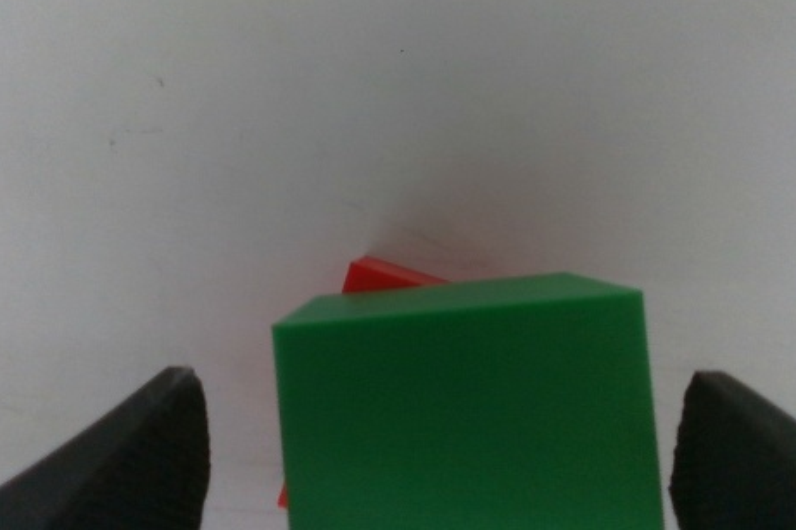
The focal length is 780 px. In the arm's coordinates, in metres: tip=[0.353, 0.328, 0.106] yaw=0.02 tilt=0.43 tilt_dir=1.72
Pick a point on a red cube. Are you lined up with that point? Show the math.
Red cube: at (396, 275)
Spot straight below the gripper: (441, 426)
Offset right in the picture ≈ -0.012 m
Offset up in the picture ≈ 0.022 m
Picture right, in the arm's axes = (cos(yaw), sin(yaw)) = (cos(0.02), sin(0.02)) = (1.000, 0.020)
Picture up, in the arm's axes = (-sin(yaw), cos(yaw)) = (-0.020, 1.000)
Move = offset right × picture right + offset up × picture up = -0.012 × (1.000, 0.020) + 0.022 × (-0.020, 1.000) = (-0.012, 0.022) m
New position = tip + move = (0.353, 0.328) + (-0.012, 0.022) = (0.341, 0.350) m
Length of the move = √((-0.012)² + 0.022²) = 0.025 m
Lined up (within 0.02 m)? 0.025 ≥ 0.02, so no
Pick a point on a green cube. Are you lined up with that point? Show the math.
Green cube: at (468, 410)
Spot straight below the gripper: (441, 426)
Offset right in the picture ≈ 0.004 m
Offset up in the picture ≈ 0.004 m
Picture right, in the arm's axes = (cos(yaw), sin(yaw)) = (cos(0.02), sin(0.02)) = (1.000, 0.020)
Picture up, in the arm's axes = (-sin(yaw), cos(yaw)) = (-0.020, 1.000)
Move = offset right × picture right + offset up × picture up = 0.004 × (1.000, 0.020) + 0.004 × (-0.020, 1.000) = (0.004, 0.004) m
New position = tip + move = (0.353, 0.328) + (0.004, 0.004) = (0.357, 0.332) m
Length of the move = √(0.004² + 0.004²) = 0.006 m
Lined up (within 0.02 m)? 0.006 < 0.02, so yes
